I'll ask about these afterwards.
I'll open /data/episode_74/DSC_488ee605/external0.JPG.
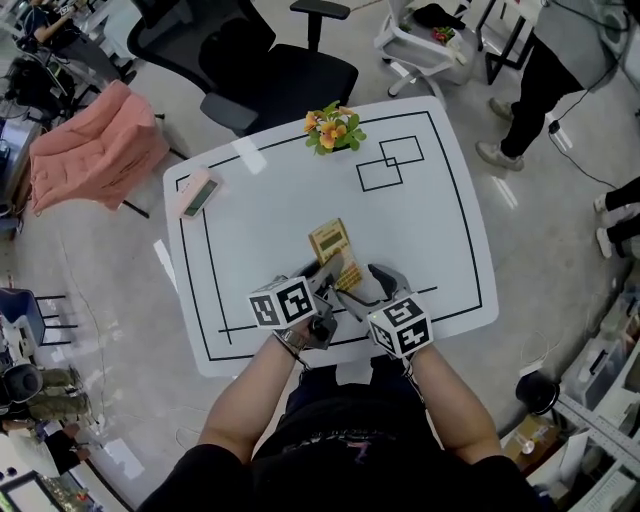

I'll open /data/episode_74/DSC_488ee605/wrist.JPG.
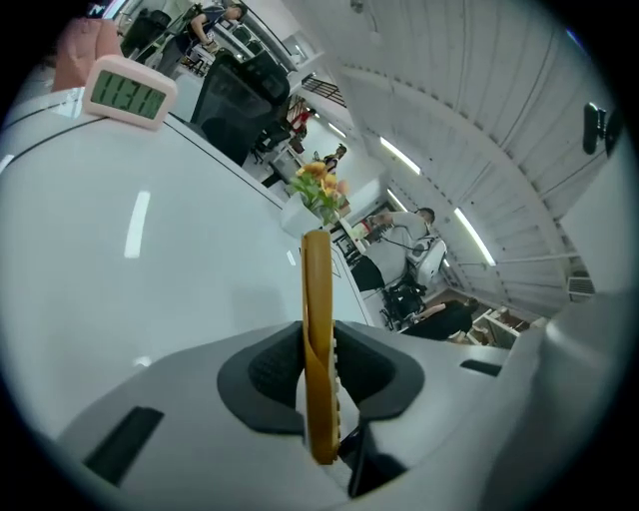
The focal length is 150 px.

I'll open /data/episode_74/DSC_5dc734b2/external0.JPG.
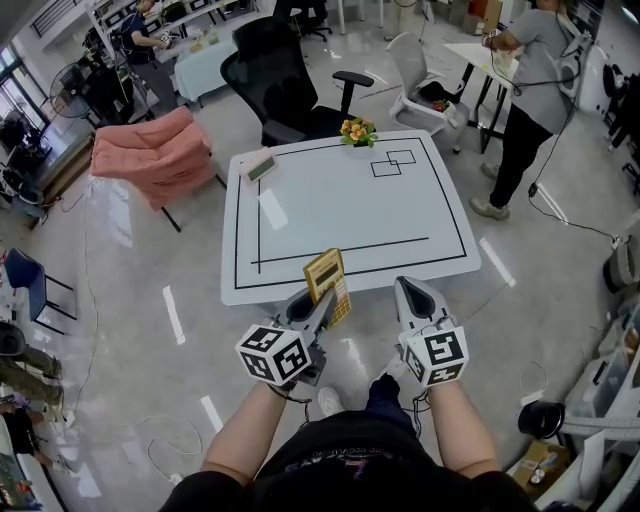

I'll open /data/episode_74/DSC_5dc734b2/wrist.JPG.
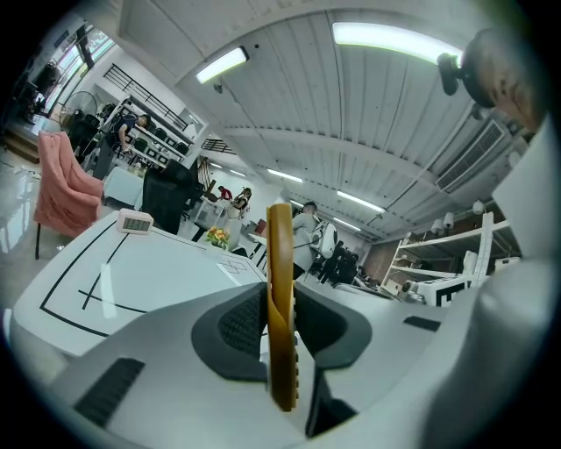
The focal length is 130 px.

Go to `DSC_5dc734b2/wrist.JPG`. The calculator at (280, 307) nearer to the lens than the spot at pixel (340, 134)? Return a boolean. true
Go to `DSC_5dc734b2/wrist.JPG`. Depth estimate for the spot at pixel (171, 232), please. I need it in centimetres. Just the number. 102.4
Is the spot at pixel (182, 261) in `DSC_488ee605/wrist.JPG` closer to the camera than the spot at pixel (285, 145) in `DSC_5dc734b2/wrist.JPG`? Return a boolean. true
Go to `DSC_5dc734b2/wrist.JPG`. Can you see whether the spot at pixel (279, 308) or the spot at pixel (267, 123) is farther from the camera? spot at pixel (267, 123)
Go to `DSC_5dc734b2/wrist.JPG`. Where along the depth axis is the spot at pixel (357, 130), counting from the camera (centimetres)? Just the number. 162.8
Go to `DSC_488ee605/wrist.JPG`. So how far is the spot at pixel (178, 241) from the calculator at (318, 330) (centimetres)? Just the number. 14.6
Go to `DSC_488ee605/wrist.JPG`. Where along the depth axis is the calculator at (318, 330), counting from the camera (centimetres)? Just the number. 9.4
